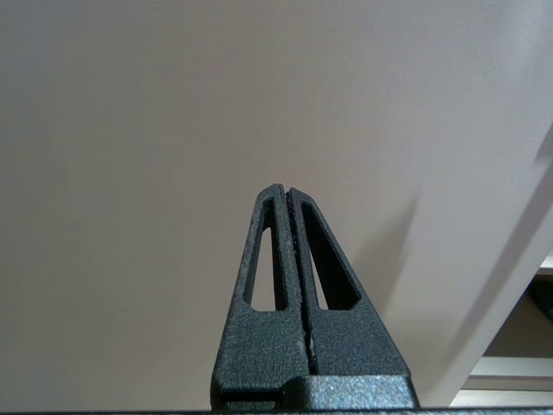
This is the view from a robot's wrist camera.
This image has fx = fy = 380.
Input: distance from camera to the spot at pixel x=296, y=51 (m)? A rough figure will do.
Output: About 0.37m
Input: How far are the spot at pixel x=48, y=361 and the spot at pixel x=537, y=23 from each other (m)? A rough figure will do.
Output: About 0.79m
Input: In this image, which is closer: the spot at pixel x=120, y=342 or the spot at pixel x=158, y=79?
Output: The spot at pixel x=158, y=79
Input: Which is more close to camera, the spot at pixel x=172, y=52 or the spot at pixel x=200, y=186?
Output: The spot at pixel x=172, y=52
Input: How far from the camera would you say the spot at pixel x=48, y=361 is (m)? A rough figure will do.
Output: About 0.60m
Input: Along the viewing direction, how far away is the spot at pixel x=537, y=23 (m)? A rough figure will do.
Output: About 0.37m
